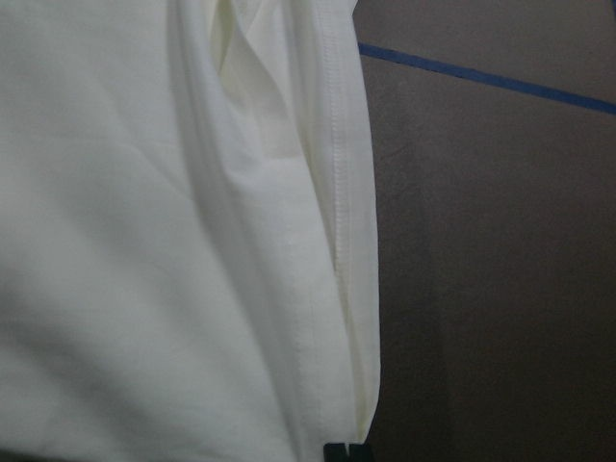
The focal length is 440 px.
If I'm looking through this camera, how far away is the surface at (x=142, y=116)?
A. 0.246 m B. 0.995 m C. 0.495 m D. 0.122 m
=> A
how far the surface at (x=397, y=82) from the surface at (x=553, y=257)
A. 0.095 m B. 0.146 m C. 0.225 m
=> B
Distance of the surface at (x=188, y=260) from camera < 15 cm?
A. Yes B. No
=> B
